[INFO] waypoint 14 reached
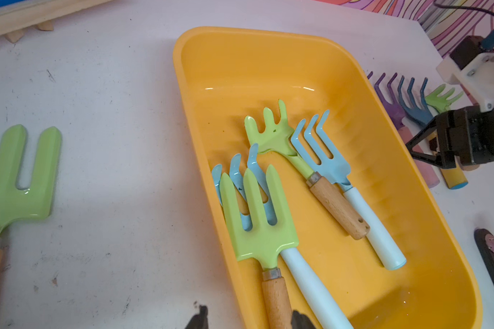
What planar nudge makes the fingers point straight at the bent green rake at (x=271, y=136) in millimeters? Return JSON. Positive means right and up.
{"right_mm": 30, "up_mm": 9}

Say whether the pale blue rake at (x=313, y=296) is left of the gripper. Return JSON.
{"value": false}

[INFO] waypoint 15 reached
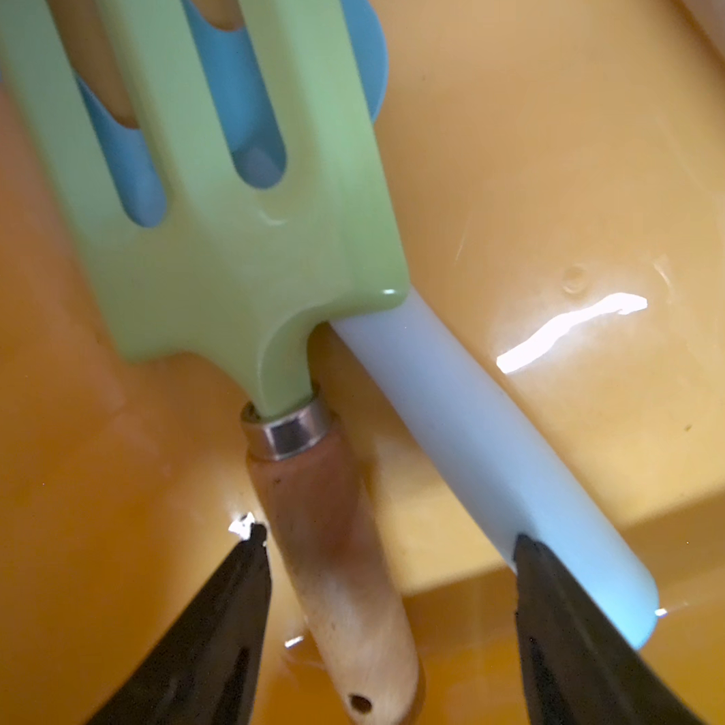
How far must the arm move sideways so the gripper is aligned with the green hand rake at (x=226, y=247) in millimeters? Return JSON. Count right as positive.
{"right_mm": -29}

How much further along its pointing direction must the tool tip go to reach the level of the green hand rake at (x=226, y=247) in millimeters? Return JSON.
{"value_mm": 17}

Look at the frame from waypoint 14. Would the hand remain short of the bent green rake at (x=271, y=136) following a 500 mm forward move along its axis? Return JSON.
{"value": false}

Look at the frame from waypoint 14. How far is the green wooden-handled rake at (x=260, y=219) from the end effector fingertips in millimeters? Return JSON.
{"value_mm": 156}

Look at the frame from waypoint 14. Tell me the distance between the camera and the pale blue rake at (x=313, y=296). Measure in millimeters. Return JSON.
{"value_mm": 238}

